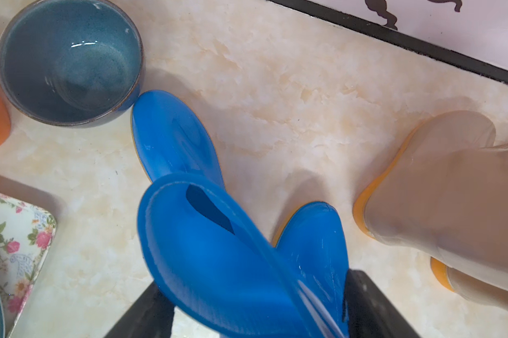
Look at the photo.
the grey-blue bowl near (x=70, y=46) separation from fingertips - 358 millimeters.
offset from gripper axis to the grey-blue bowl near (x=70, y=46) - Left 222 millimeters, up 30 millimeters.
